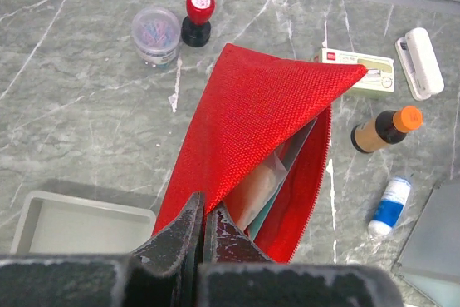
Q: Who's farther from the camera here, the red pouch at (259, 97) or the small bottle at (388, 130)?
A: The small bottle, it's more distant.
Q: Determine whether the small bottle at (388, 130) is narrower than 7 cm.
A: Yes
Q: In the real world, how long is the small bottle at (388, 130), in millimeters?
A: It's 98 mm long.
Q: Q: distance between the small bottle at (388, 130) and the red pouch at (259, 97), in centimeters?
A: ~31.0 cm
